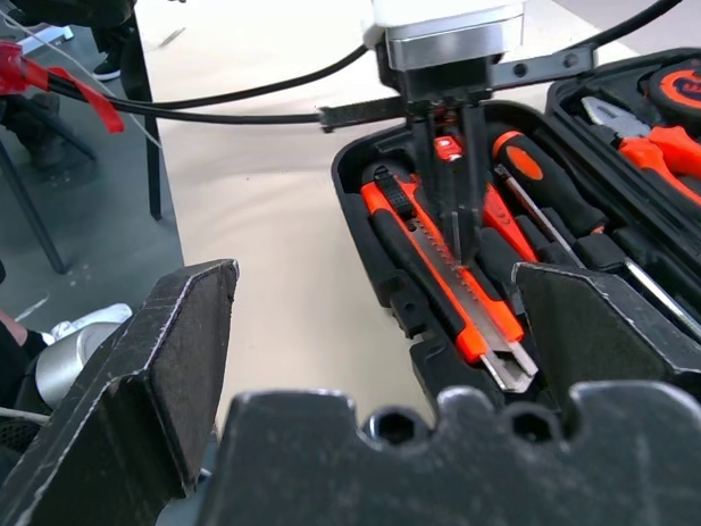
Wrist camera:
Question: Could you estimate how far point <269, 142> is from the camera in cm? Just the number.
Answer: 32.6

Question: Which of the two, point <182, 443> or point <597, 183>, is further from the camera?
Answer: point <597, 183>

Question: Estimate depth: point <606, 101>. (in cm) Just the number.
Answer: 29.3

Question: What's the camera's distance to point <414, 119> in cm? Just the number.
Answer: 19.7

Question: Is the gap between the camera and point <301, 350> smaller than 30 cm?
Answer: Yes.

